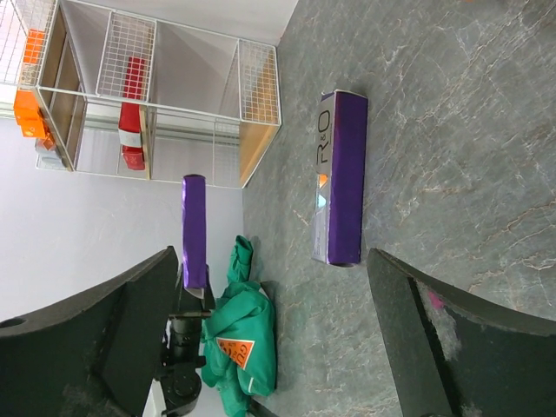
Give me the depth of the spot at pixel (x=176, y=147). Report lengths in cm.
The z-distance from the camera to the spot at pixel (x=176, y=147) is 97.8 centimeters.
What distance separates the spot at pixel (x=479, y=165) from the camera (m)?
The spot at pixel (x=479, y=165) is at a depth of 0.240 meters.
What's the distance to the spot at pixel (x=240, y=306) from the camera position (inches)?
The spot at pixel (x=240, y=306) lies at roughly 24.0 inches from the camera.
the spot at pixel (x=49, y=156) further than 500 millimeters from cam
yes
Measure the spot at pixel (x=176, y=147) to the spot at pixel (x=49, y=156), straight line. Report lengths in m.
Straight-line distance, the spot at pixel (x=176, y=147) to the spot at pixel (x=49, y=156): 0.346 meters.
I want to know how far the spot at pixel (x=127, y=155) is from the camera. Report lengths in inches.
The camera sees the spot at pixel (x=127, y=155) at a depth of 27.0 inches.
